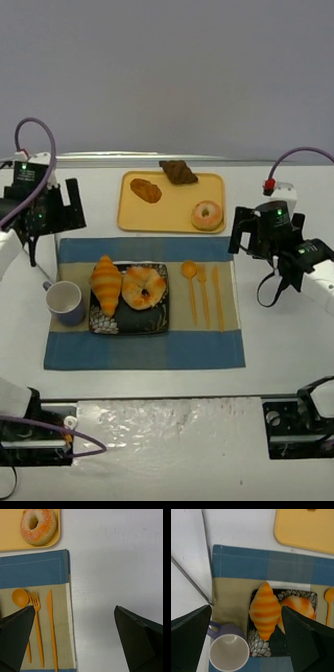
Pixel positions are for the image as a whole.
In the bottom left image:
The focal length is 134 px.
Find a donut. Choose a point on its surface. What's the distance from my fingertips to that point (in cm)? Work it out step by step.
Where the fingertips would meet: at (73, 608), depth ≈ 14.9 cm
Donut: at (38, 526), depth ≈ 29.3 cm
Ahead = object depth - fingertip depth = 29.3 - 14.9 = 14.4 cm
Right of the fingertips ≈ -7.8 cm
Down from the fingertips ≈ -16.1 cm
Straight-line distance = √(ahead² + right² + down²) = √(14.4² + (-7.8)² + (-16.1)²) = 23.0 cm
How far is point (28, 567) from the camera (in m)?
0.325
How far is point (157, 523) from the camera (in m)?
0.303
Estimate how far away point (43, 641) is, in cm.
31.1
